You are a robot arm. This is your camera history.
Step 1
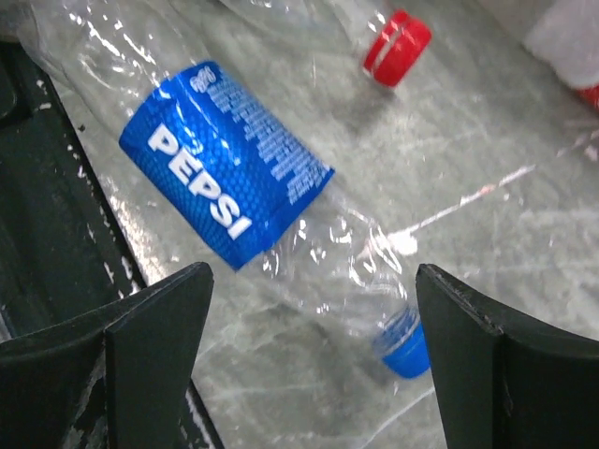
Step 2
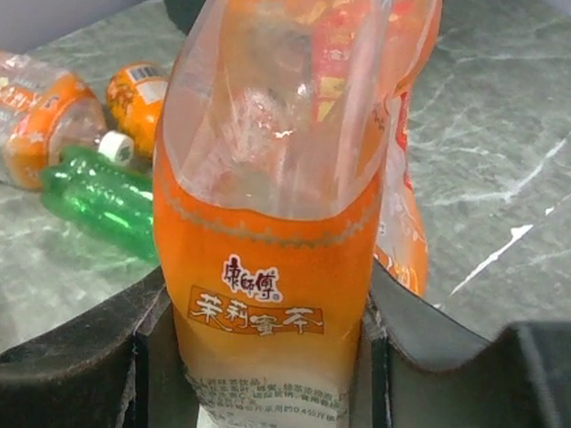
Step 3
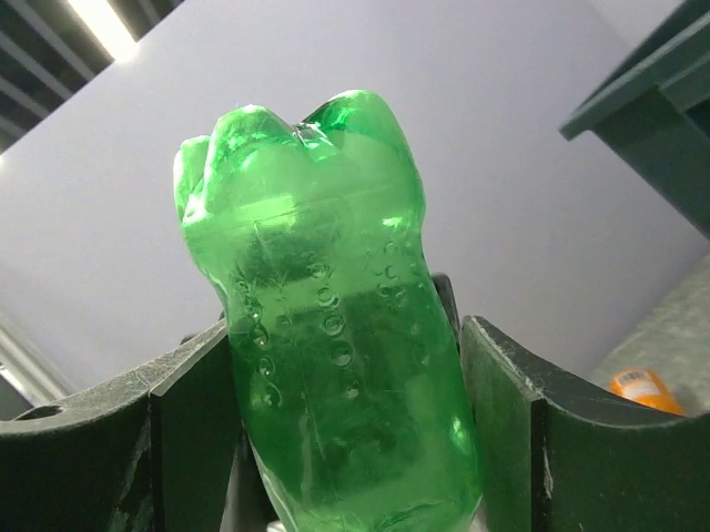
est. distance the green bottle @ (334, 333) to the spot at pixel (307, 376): 0.4 in
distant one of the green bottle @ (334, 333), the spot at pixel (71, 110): The spot at pixel (71, 110)
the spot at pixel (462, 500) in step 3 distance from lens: 4.2 in
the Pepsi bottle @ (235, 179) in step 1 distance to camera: 6.5 in
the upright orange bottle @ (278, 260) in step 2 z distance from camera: 3.6 in
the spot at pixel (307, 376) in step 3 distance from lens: 4.2 in
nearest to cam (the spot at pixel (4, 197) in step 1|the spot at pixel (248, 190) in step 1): The spot at pixel (248, 190) in step 1
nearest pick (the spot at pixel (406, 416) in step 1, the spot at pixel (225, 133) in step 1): The spot at pixel (225, 133) in step 1
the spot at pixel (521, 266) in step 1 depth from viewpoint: 8.5 in
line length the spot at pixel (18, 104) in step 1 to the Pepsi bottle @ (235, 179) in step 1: 5.1 in
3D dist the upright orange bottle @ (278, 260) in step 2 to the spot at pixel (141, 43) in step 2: 23.8 in
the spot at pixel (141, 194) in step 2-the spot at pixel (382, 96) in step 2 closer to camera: The spot at pixel (382, 96) in step 2
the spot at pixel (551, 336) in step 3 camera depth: 29.6 in
